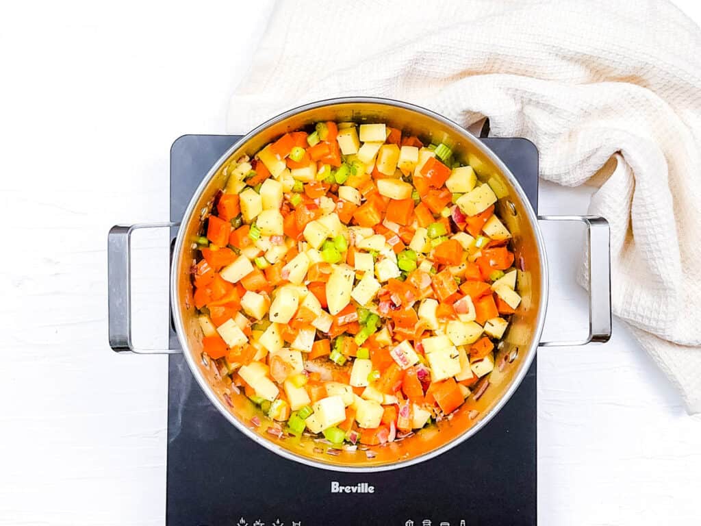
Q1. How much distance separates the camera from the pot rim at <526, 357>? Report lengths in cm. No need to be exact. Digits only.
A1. 71

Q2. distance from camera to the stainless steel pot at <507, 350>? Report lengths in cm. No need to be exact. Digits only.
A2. 78

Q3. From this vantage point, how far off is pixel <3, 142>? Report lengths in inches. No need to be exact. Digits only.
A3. 34

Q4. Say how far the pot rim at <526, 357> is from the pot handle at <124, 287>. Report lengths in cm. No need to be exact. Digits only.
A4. 28

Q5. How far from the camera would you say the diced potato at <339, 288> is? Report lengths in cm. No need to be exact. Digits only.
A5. 78

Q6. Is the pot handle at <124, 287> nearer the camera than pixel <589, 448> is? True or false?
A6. True.

